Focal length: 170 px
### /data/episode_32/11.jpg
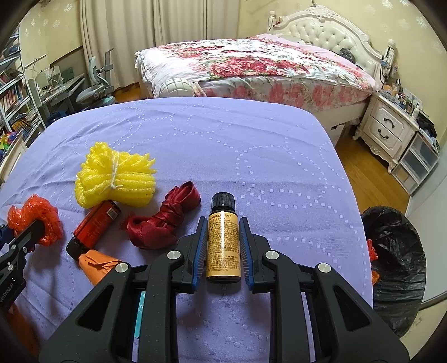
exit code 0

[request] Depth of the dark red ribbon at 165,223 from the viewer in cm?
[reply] 12.2 cm
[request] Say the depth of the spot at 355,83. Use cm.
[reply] 75.4 cm
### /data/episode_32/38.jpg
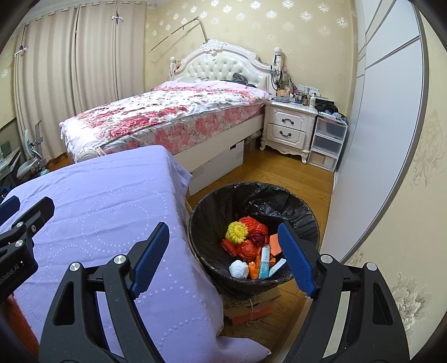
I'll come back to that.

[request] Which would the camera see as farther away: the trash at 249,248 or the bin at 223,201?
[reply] the bin
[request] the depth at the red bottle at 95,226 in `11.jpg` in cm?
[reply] 11.7 cm
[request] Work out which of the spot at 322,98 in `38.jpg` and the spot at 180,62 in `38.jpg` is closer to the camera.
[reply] the spot at 322,98 in `38.jpg`
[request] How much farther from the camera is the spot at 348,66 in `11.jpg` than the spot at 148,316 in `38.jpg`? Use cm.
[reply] 76.7 cm
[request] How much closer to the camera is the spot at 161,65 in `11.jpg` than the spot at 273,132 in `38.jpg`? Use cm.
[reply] 120.6 cm
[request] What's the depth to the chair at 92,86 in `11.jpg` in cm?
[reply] 141.0 cm
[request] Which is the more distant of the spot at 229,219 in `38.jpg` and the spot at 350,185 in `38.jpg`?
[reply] the spot at 350,185 in `38.jpg`
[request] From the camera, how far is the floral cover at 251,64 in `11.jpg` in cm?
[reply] 50.6 cm
